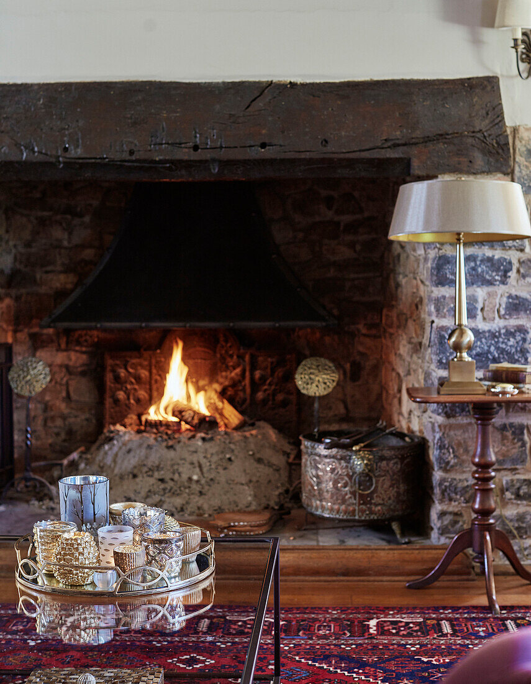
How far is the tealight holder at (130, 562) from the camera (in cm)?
159.2
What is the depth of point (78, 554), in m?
1.58
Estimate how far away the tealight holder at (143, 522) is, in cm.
175.0
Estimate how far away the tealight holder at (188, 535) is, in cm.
177.0
